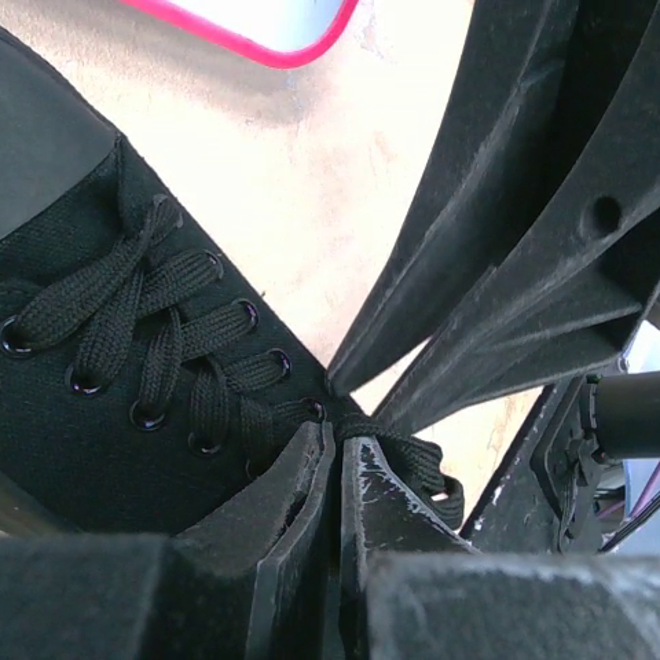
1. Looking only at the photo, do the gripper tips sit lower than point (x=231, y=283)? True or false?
True
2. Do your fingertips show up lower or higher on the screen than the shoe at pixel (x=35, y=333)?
Lower
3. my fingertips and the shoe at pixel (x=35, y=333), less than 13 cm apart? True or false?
True
